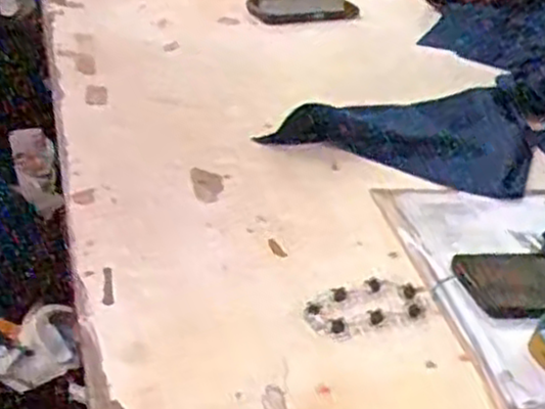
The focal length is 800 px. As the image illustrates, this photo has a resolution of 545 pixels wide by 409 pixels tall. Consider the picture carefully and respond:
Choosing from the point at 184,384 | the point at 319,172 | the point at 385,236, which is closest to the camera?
the point at 184,384

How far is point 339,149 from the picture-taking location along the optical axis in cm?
89.3

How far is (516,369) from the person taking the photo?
571mm

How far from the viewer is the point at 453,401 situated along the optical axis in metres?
0.567

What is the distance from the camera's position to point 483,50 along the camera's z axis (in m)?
1.218

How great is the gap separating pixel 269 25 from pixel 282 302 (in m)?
0.657

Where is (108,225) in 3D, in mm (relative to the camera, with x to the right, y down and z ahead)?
(-148, 19, 721)

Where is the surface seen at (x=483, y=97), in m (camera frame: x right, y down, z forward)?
(0.246, -0.125, 0.946)

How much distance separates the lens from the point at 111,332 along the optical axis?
23.55 inches

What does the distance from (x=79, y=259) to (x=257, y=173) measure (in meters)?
0.238

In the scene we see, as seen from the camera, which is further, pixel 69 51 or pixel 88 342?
pixel 69 51

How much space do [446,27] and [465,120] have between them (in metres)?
0.341

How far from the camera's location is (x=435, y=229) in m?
0.730

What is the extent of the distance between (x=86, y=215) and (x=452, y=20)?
715mm

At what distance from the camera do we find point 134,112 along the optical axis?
939 millimetres

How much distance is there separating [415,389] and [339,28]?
0.749 metres

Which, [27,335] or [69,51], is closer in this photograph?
[27,335]

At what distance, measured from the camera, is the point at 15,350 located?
2.125ft

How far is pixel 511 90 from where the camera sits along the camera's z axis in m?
0.942

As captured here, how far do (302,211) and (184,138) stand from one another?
17.8 cm

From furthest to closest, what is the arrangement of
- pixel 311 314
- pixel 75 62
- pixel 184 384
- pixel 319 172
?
pixel 75 62, pixel 319 172, pixel 311 314, pixel 184 384

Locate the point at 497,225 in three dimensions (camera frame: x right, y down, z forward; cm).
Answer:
(20.8, 2.0, 74.4)

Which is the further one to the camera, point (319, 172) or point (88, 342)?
point (319, 172)
